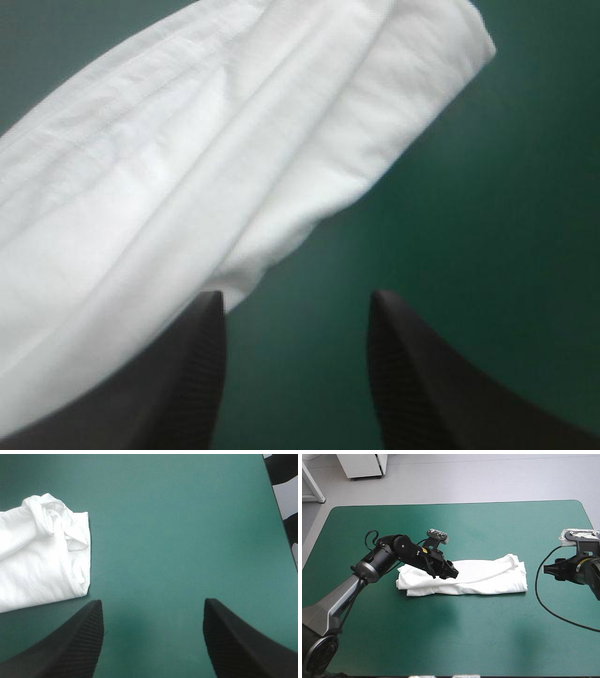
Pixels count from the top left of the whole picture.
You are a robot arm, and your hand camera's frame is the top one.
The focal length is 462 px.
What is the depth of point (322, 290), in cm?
27.1
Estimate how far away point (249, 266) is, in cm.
25.2
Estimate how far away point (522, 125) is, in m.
0.350
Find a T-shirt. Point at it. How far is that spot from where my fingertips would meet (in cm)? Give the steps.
Where the fingertips would meet: pixel (302, 323), depth: about 12.0 cm
T-shirt: pixel (188, 151), depth: about 24.9 cm
Ahead = object depth - fingertip depth = 24.9 - 12.0 = 12.9 cm
Right of the fingertips: about -5.9 cm
Down from the fingertips: about -5.9 cm
Distance = sqrt(ahead^2 + right^2 + down^2) = sqrt(12.9^2 + (-5.9)^2 + (-5.9)^2) = 15.4 cm
